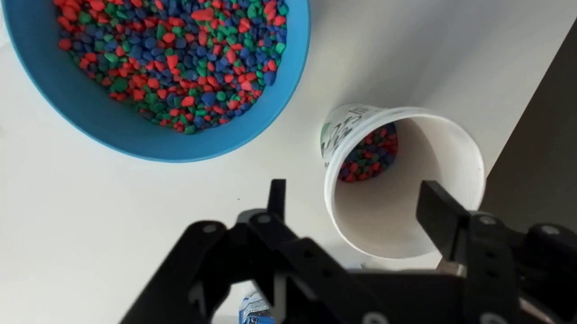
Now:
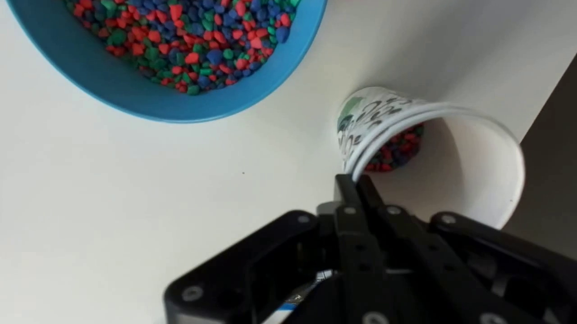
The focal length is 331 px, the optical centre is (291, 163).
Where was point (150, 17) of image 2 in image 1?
[149, 67]
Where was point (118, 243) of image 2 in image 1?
[121, 270]
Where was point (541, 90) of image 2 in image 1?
[508, 113]
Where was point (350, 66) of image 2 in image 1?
[334, 99]
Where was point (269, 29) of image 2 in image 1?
[258, 73]
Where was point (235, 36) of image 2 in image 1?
[227, 79]
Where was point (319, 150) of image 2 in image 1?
[308, 175]
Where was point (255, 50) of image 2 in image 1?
[245, 92]
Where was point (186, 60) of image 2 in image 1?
[183, 103]
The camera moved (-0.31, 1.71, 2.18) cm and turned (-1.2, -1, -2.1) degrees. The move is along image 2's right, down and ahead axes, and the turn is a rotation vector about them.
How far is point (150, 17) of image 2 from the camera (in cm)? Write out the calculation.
Match in image 1: (149, 67)
Lens distortion: small
Corrected for the turn = (149, 67) rotated by (1.2, 1, 2.1) degrees = (159, 55)
Disparity in y = 55 − 17 = 38 px
Pixels from centre = 55 − 163 = -108 px
Depth = (focal length × move down − pixels from centre × move ahead) / disparity = (331 × 1.71 − (-108) × 2.18) / 38 = (566.01 − (-235.44)) / 38 = 801.45 / 38 = 21.1 cm
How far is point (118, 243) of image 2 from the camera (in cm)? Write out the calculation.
Match in image 1: (121, 270)
Lens distortion: small
Corrected for the turn = (121, 270) rotated by (1.2, 1, 2.1) degrees = (126, 255)
Disparity in y = 255 − 243 = 12 px
Pixels from centre = 255 − 163 = 92 px
Depth = (focal length × move down − pixels from centre × move ahead) / disparity = (331 × 1.71 − 92 × 2.18) / 12 = (566.01 − 200.56) / 12 = 365.45 / 12 = 30.5 cm
